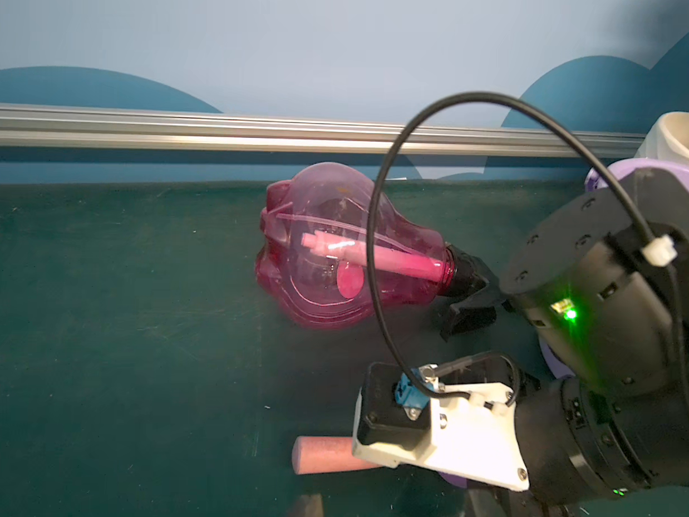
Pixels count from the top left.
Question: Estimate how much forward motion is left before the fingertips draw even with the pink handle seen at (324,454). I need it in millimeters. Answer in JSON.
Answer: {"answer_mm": 126}

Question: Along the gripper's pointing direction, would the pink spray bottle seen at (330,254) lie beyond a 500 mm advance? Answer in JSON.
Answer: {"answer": false}

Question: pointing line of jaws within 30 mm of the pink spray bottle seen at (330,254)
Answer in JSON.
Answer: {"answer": false}

